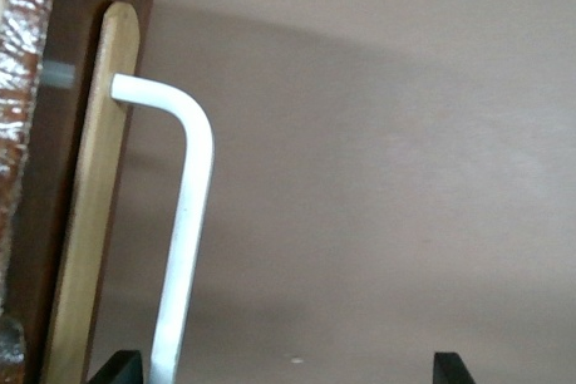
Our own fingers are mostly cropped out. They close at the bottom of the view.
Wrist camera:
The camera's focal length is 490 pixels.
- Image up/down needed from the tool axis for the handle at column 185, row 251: up
